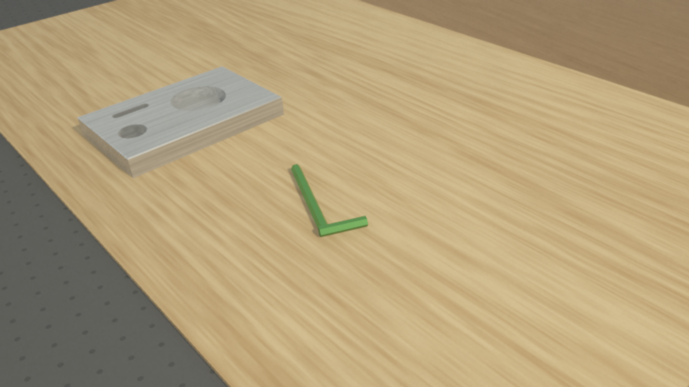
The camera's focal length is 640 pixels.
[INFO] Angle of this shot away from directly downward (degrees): 55
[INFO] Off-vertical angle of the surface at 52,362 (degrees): 90
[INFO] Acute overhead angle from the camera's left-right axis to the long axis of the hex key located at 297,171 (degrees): 73
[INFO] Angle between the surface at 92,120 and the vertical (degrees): 90
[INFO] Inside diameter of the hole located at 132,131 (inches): 0.6
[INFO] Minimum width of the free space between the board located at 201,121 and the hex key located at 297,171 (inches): 1.9
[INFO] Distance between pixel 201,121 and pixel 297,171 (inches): 2.5
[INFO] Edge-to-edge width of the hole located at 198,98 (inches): 1.2
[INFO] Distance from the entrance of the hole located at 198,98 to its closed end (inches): 0.2
